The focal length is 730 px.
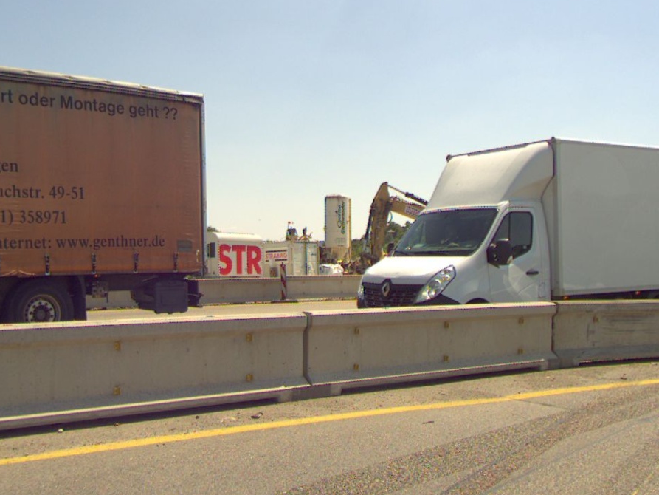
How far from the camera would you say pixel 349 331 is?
25.0ft

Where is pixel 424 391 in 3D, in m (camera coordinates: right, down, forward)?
(0.91, 1.37, 7.46)

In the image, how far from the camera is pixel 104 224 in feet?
36.2

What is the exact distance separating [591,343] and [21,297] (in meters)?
7.91

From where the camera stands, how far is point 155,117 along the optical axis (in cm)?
1173

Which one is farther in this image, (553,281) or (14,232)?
(553,281)

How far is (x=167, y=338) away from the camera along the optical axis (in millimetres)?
6218

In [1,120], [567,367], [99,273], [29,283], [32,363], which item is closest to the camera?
[32,363]

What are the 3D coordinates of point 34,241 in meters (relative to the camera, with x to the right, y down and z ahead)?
(-4.35, -0.09, 10.20)

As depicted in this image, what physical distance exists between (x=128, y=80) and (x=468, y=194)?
19.1ft

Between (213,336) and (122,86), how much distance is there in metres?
6.14

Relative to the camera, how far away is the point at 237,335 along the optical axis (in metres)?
6.71

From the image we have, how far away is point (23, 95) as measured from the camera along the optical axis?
1015 cm

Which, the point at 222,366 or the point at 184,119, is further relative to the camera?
the point at 184,119

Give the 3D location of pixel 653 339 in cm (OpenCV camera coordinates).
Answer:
(445, 123, 1104)

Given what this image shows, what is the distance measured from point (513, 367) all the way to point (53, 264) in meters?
6.51

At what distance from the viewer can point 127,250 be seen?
37.1 feet

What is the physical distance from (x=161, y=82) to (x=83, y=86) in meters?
1.44

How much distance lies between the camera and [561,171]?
12.0 metres

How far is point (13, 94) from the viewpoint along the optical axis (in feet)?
33.1

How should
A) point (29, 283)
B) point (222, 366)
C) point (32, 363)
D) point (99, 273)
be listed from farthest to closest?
1. point (99, 273)
2. point (29, 283)
3. point (222, 366)
4. point (32, 363)

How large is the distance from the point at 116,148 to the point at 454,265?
17.9ft
